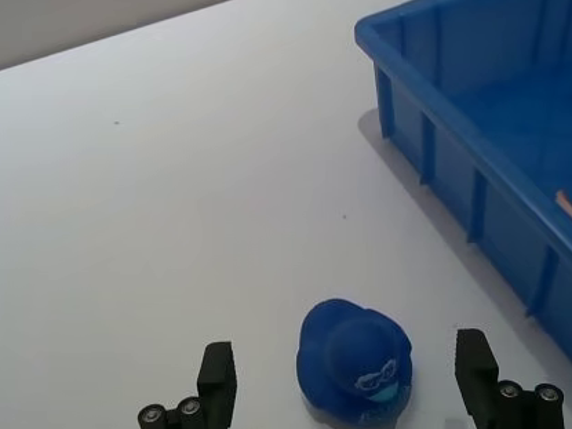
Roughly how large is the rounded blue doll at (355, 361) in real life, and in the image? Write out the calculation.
Real size ≈ 4.4 cm
Edge pixels: (345, 425), (364, 308)
Size in the image = √((364 - 345)² + (425 - 308)²) = 119 px
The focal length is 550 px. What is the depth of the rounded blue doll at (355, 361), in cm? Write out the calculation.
Depth = focal length · real size / size in the image = 550 · 4.4 / 119 = 20.3 cm
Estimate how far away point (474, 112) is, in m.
0.33
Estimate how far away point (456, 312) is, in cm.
24.4
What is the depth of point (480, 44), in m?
0.33
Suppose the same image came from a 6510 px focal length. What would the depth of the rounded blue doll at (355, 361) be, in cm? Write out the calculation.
Depth = focal length · real size / size in the image = 6510 · 4.4 / 119 = 240.7 cm
